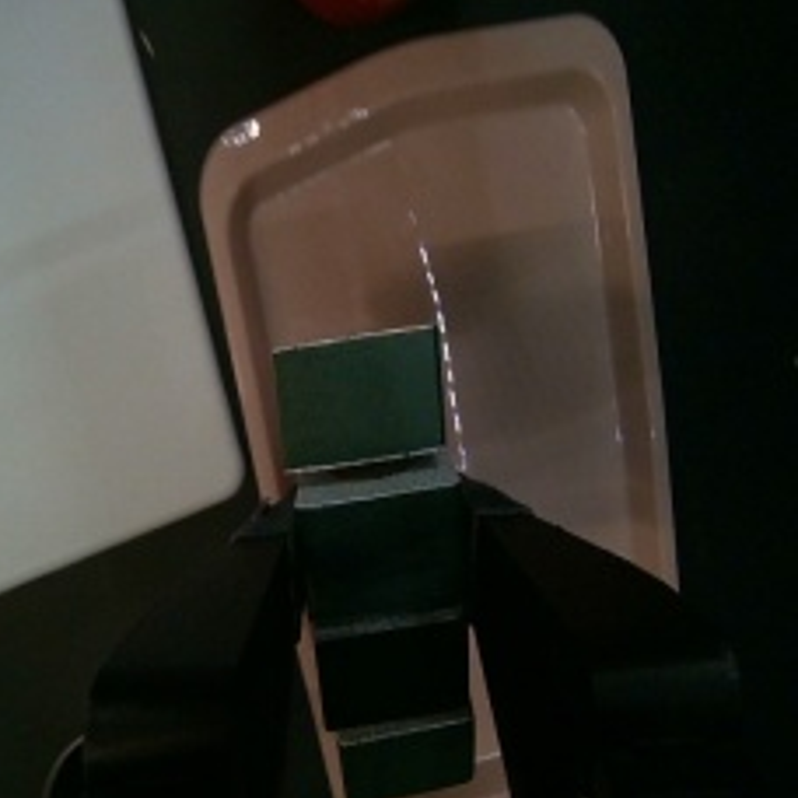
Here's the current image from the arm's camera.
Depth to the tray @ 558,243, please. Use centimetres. 20.3 centimetres
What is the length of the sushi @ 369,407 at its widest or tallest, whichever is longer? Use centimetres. 3.3 centimetres
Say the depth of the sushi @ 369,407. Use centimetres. 11.7 centimetres
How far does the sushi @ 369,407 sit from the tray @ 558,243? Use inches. 4.9 inches
